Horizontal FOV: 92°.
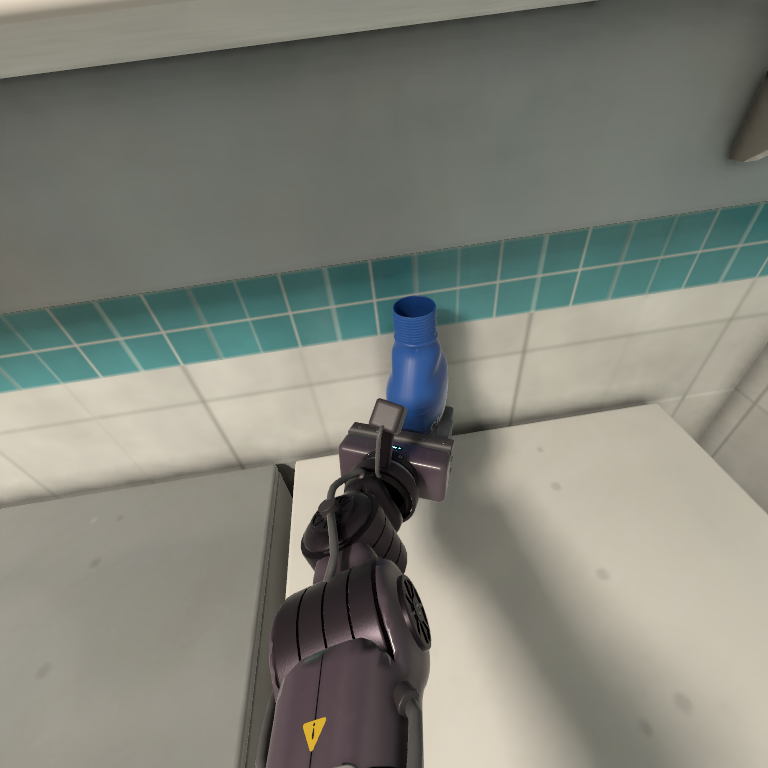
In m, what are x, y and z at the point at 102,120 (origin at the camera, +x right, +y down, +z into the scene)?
(-0.230, -0.216, 0.300)

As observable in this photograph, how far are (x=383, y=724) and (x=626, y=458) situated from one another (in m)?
0.51

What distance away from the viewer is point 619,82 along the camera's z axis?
0.33 m

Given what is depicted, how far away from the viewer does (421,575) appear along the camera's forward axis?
436 mm

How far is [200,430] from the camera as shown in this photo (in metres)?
0.54

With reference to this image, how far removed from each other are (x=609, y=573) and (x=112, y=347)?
63.3 centimetres

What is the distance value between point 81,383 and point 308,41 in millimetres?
452

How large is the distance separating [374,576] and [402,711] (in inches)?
2.39

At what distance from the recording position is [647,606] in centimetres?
39.1

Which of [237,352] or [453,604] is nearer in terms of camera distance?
[453,604]

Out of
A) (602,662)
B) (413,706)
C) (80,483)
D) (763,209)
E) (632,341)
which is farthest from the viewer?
(80,483)

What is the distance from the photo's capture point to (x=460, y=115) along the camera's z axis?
327mm

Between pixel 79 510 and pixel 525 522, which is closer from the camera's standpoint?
pixel 525 522

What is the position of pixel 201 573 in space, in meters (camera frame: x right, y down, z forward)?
(-0.231, 0.240, 0.464)

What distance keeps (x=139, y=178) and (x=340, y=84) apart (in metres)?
0.20

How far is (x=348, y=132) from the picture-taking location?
1.068 feet

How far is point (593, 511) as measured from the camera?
474 mm

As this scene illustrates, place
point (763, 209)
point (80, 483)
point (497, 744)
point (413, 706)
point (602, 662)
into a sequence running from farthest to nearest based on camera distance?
point (80, 483), point (763, 209), point (602, 662), point (497, 744), point (413, 706)

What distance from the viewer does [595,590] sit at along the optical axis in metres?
0.41

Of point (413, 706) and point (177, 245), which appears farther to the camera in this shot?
point (177, 245)

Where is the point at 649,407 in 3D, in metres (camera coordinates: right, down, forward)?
(0.429, 0.038, 0.593)

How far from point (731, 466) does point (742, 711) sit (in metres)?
0.47

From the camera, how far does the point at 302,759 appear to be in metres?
0.15
